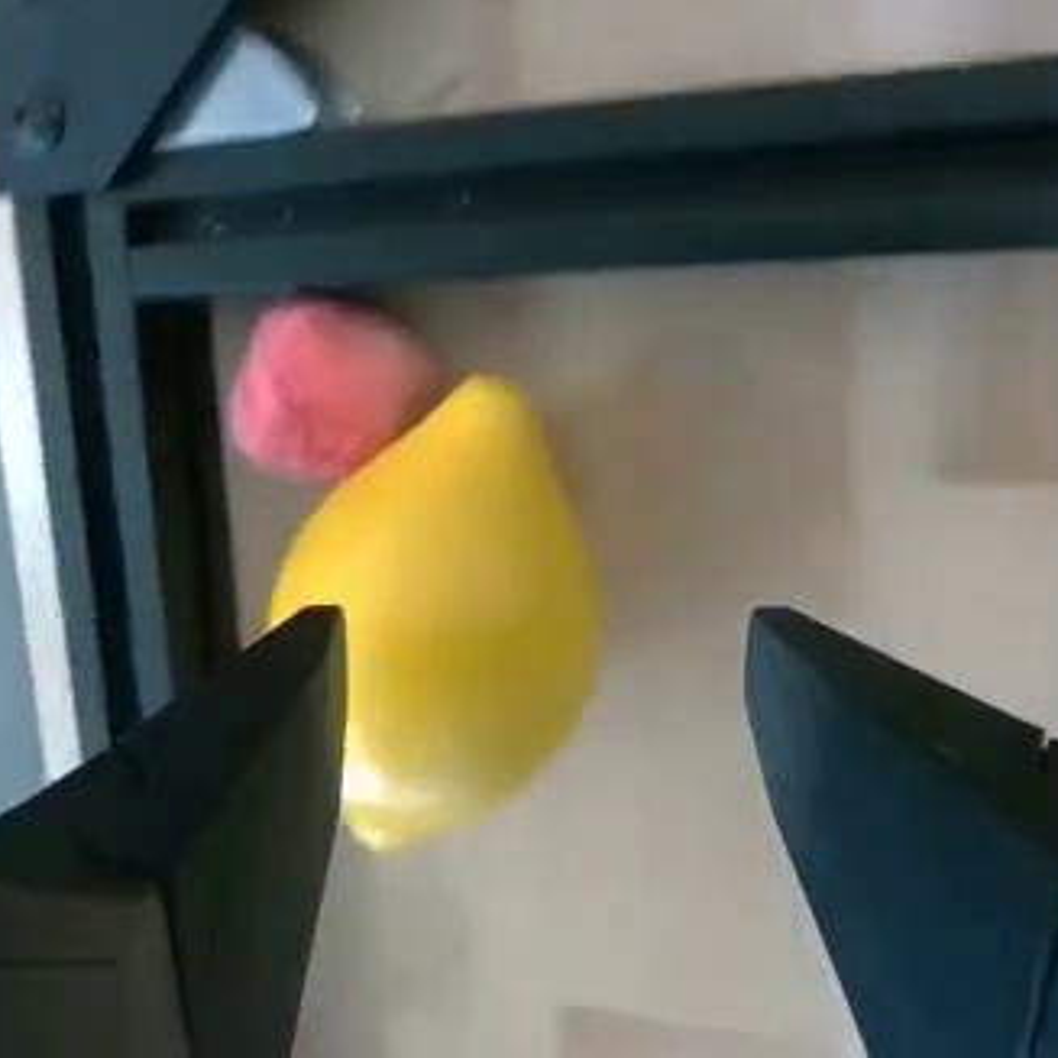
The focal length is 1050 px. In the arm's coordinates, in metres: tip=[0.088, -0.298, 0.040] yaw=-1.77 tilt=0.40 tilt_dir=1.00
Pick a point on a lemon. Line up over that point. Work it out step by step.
Lemon: pixel (451, 622)
Spot straight below the gripper: (666, 545)
Error right in the picture: about -0.018 m
Error up in the picture: about -0.003 m
Picture right, in the arm's axes = (cos(yaw), sin(yaw)) = (cos(-1.77), sin(-1.77)) = (-0.198, -0.980)
Picture up, in the arm's axes = (-sin(yaw), cos(yaw)) = (0.980, -0.198)
Move = error right * picture right + error up * picture up = -0.018 * (-0.198, -0.980) + (-0.003) * (0.980, -0.198) = (0.001, 0.018) m
New position = tip + move = (0.088, -0.298) + (0.001, 0.018) = (0.089, -0.280) m
Distance to move = sqrt(0.001^2 + 0.018^2) = 0.018 m
Lined up before the move (within 0.02 m)? 0.018 < 0.02, so yes
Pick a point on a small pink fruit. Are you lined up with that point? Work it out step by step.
Small pink fruit: pixel (325, 389)
Spot straight below the gripper: (666, 545)
Error right in the picture: about -0.041 m
Error up in the picture: about 0.022 m
Picture right, in the arm's axes = (cos(yaw), sin(yaw)) = (cos(-1.77), sin(-1.77)) = (-0.198, -0.980)
Picture up, in the arm's axes = (-sin(yaw), cos(yaw)) = (0.980, -0.198)
Move = error right * picture right + error up * picture up = -0.041 * (-0.198, -0.980) + 0.022 * (0.980, -0.198) = (0.030, 0.036) m
New position = tip + move = (0.088, -0.298) + (0.030, 0.036) = (0.118, -0.262) m
Distance to move = sqrt(0.030^2 + 0.036^2) = 0.047 m
Lined up (within 0.02 m)? 0.047 >= 0.02, so no
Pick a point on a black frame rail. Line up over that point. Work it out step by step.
Black frame rail: pixel (804, 166)
Spot straight below the gripper: (666, 545)
Error right in the picture: about 0.017 m
Error up in the picture: about 0.050 m
Picture right, in the arm's axes = (cos(yaw), sin(yaw)) = (cos(-1.77), sin(-1.77)) = (-0.198, -0.980)
Picture up, in the arm's axes = (-sin(yaw), cos(yaw)) = (0.980, -0.198)
Move = error right * picture right + error up * picture up = 0.017 * (-0.198, -0.980) + 0.050 * (0.980, -0.198) = (0.046, -0.027) m
New position = tip + move = (0.088, -0.298) + (0.046, -0.027) = (0.134, -0.325) m
Distance to move = sqrt(0.046^2 + (-0.027)^2) = 0.053 m
Lined up before the move (within 0.02 m)? 0.053 >= 0.02, so no
